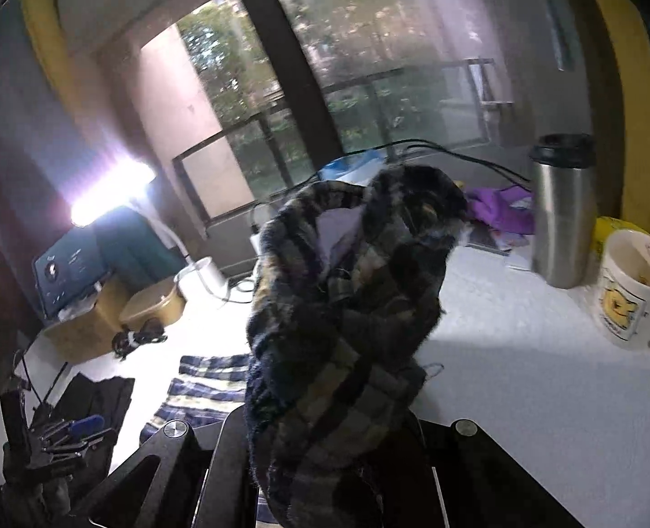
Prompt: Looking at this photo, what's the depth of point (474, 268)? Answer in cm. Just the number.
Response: 34.1

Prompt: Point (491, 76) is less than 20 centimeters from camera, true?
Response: no

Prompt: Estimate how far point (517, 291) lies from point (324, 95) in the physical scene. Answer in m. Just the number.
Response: 0.420

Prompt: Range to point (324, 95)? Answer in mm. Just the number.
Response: 423

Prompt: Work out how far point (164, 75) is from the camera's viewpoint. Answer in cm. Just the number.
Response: 41.7

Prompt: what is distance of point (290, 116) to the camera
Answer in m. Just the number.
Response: 0.480

